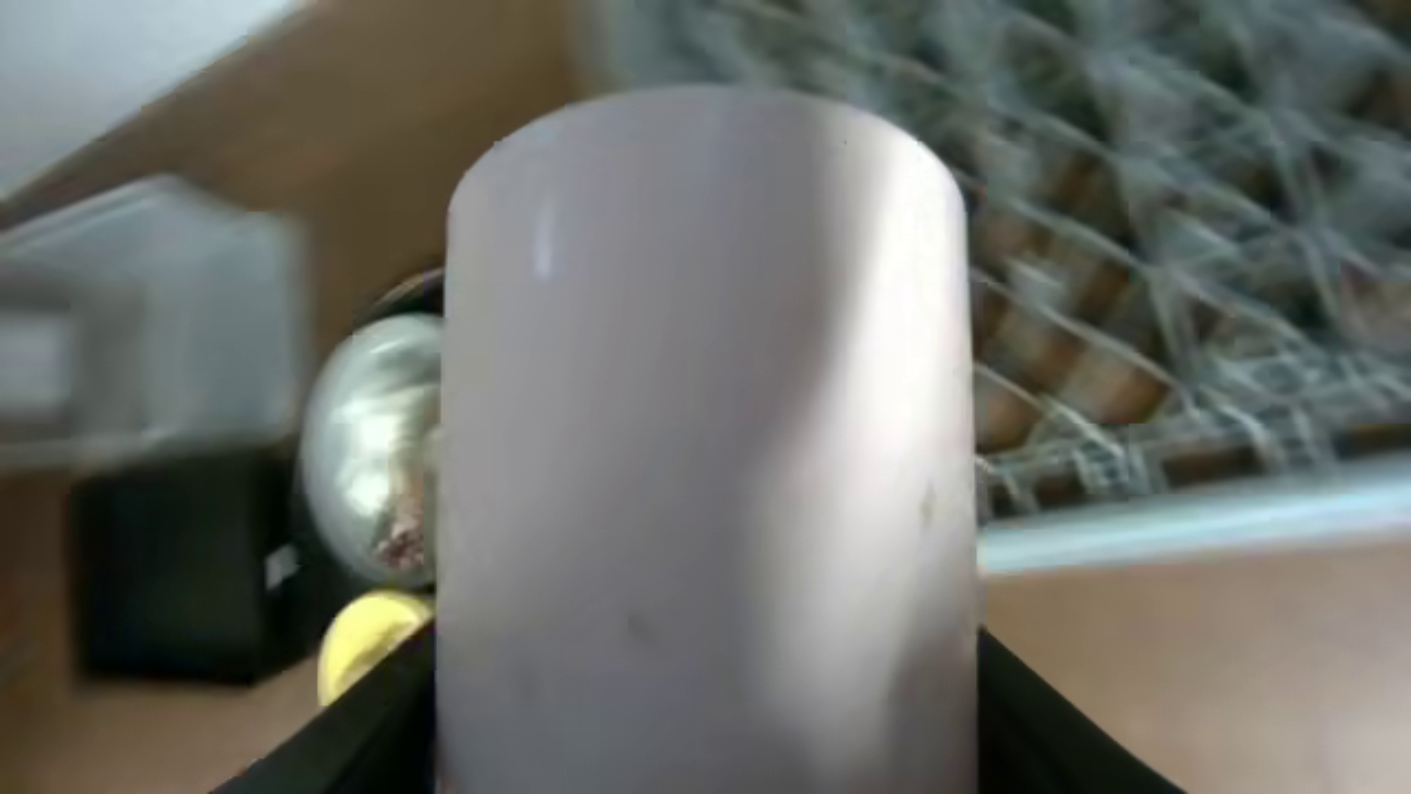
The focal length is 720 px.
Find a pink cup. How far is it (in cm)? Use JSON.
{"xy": [706, 420], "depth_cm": 6.4}
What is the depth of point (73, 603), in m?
0.644
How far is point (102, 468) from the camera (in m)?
0.660
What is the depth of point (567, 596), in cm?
6.5
